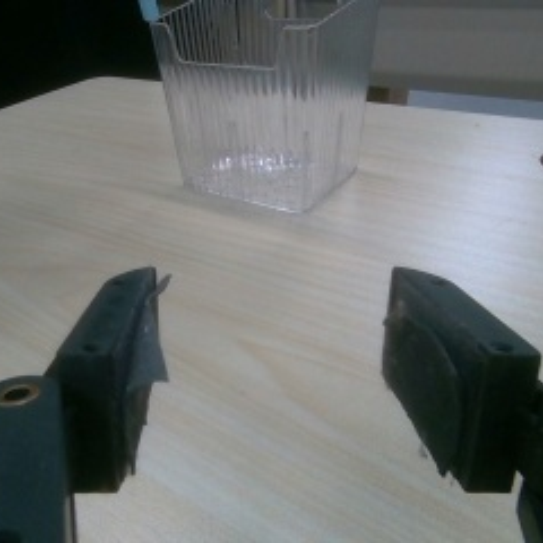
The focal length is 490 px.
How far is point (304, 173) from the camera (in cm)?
28.1
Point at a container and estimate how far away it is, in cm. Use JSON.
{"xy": [265, 96], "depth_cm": 26.6}
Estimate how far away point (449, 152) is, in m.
0.36
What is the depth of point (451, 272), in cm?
24.3
